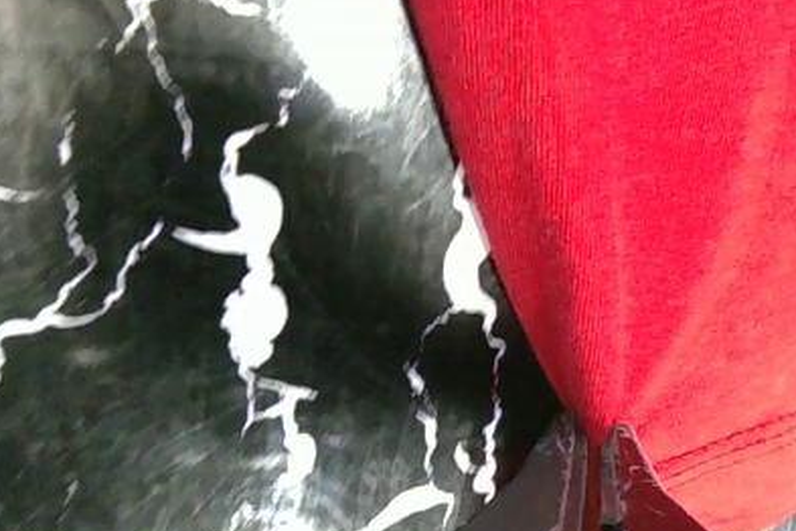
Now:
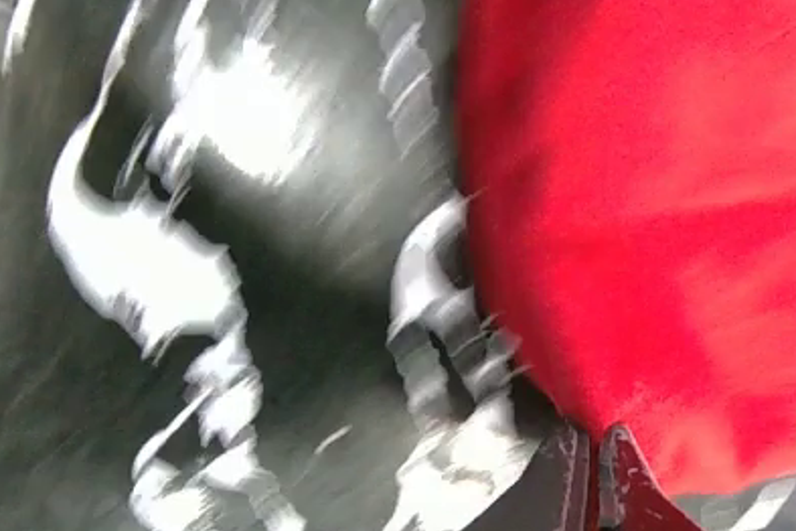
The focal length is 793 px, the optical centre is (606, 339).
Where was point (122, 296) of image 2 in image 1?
out of view
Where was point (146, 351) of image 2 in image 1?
out of view
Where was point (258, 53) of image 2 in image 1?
out of view
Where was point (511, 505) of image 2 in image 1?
on the gripper
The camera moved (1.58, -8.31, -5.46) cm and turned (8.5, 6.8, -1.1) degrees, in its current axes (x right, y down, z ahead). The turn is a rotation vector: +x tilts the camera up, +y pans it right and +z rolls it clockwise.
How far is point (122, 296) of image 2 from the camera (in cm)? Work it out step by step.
Same point in image 1: out of view, so can't triangulate
Depth ~ 12.0 cm
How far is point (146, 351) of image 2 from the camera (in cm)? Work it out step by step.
Same point in image 1: out of view, so can't triangulate
Depth ~ 12.5 cm
